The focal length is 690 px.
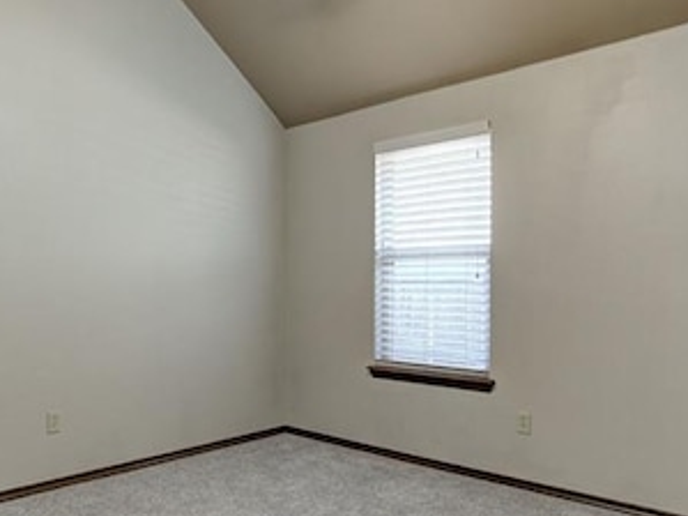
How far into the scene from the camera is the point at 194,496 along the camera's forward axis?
11.1ft

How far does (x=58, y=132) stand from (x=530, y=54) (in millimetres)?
2529

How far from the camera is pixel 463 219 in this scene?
13.6ft

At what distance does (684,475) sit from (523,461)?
2.53 feet

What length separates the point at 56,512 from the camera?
306cm

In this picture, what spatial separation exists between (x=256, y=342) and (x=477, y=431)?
5.37ft

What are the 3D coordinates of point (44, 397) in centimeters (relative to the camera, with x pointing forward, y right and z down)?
(345, -160, 74)

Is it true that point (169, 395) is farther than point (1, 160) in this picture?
Yes

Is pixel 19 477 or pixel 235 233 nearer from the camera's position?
pixel 19 477

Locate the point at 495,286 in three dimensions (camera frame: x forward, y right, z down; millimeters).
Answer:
(3957, 823, 172)

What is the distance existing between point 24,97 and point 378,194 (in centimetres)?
220

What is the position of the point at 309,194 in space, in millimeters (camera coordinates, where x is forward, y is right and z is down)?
(4920, -266, -438)

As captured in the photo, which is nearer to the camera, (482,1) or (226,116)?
(482,1)

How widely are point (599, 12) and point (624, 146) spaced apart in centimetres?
63

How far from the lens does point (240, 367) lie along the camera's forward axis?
15.2 ft

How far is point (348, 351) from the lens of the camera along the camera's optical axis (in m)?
4.63

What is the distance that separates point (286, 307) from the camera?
5015 millimetres

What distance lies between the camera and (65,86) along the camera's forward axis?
144 inches

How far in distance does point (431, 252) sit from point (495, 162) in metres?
0.65

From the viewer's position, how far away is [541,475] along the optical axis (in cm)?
372

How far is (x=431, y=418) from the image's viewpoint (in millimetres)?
4176
